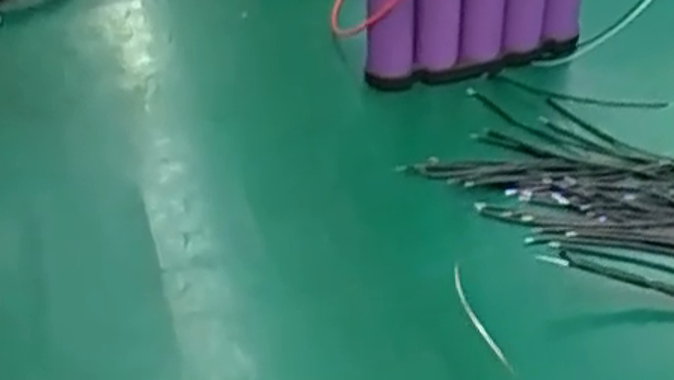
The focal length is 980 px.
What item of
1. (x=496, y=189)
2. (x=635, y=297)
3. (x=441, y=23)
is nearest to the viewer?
(x=635, y=297)

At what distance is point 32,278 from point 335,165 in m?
0.13

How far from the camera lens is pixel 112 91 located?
0.46m

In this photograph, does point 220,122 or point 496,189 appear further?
point 220,122

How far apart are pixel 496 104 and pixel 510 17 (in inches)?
1.64

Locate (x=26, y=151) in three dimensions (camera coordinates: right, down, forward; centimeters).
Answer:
(-13.4, -1.7, 43.1)

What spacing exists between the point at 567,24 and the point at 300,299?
19.8 centimetres

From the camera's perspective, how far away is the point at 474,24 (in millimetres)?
445

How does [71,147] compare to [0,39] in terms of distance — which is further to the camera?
[0,39]

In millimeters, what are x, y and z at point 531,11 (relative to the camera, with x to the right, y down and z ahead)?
(91, -84, 452)

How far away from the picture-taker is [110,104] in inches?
17.75

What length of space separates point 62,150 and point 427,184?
6.26 inches

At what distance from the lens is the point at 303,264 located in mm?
379

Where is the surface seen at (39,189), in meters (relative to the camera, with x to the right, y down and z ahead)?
(-0.123, 0.000, 0.412)

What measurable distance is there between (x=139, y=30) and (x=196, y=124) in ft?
0.26

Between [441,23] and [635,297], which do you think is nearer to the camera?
[635,297]

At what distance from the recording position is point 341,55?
47.2 centimetres

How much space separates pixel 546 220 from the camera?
0.38 m

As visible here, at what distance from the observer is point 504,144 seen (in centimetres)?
42.3

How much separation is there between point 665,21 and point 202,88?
0.23m

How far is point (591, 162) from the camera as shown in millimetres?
402

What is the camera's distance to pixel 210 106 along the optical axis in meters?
0.45

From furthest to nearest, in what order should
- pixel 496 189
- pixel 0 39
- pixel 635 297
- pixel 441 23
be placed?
pixel 0 39 > pixel 441 23 > pixel 496 189 > pixel 635 297
